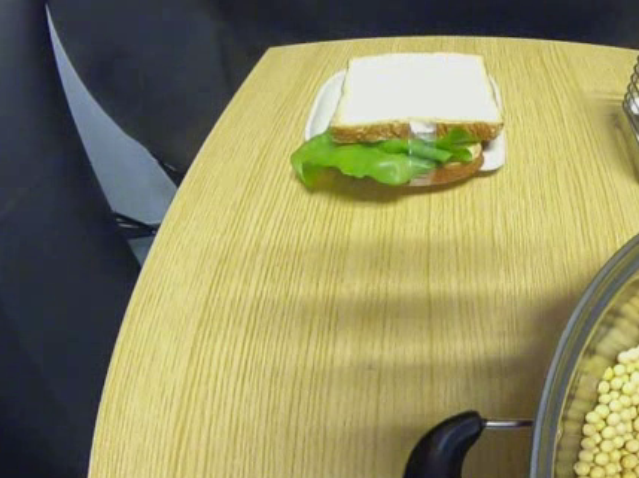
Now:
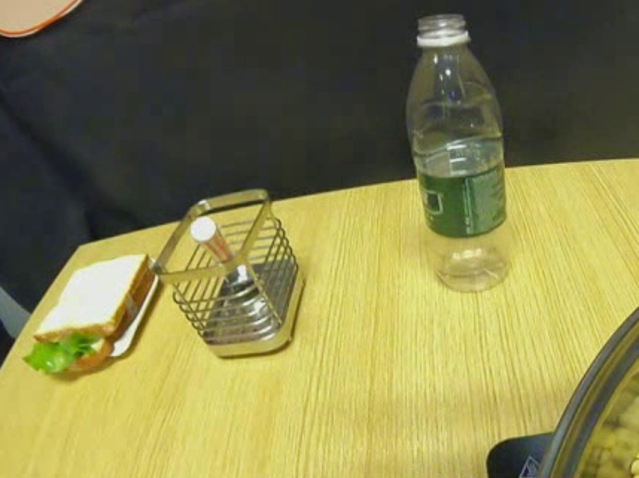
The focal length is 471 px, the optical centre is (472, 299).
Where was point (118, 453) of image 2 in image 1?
[212, 281]
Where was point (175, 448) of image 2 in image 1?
[311, 272]
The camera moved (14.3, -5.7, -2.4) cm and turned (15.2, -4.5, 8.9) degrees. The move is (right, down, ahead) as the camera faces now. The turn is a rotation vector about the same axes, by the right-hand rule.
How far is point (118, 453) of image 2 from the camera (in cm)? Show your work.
Match in image 1: (212, 281)
Lens distortion: too large to triangulate
Estimated depth ≈ 26.2 cm
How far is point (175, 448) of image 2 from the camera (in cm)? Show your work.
Match in image 1: (311, 272)
Lens distortion: too large to triangulate
Estimated depth ≈ 26.6 cm
